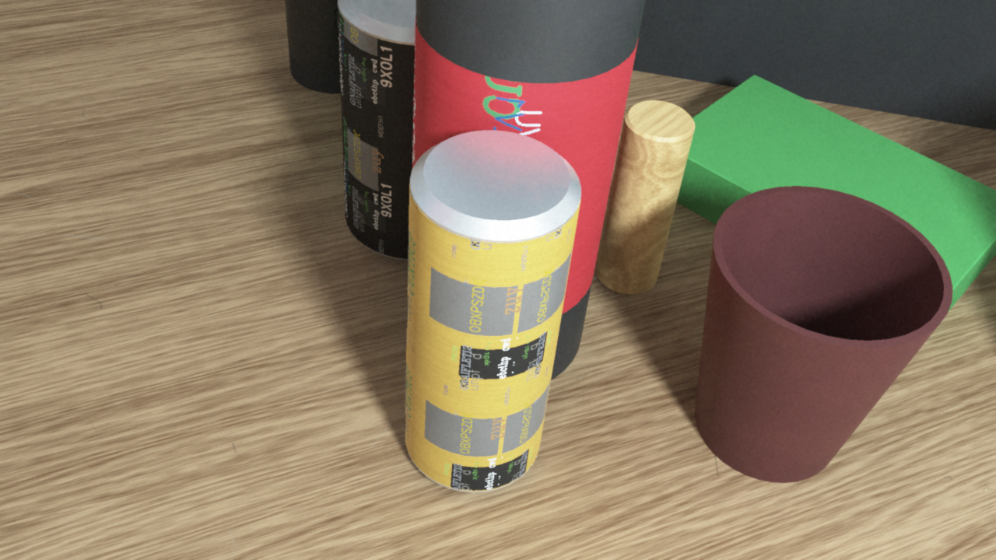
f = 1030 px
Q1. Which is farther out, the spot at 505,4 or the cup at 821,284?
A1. The cup at 821,284, by depth.

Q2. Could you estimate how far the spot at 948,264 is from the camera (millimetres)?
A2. About 462 mm.

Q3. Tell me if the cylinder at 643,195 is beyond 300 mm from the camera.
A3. yes

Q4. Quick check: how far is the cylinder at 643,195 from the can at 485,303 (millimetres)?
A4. Close to 141 mm.

